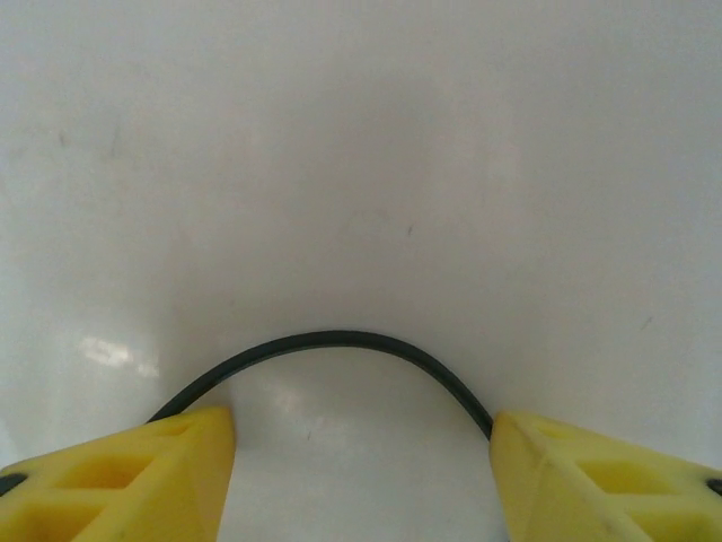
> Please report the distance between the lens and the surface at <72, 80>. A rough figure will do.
Around 7 centimeters.
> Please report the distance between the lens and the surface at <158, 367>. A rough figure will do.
Around 9 centimeters.
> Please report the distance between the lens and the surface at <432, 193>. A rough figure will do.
Around 8 centimeters.
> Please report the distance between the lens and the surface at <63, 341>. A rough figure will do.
Around 9 centimeters.
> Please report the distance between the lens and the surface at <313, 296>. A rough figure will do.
Around 9 centimeters.
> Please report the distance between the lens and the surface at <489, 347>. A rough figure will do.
Around 9 centimeters.
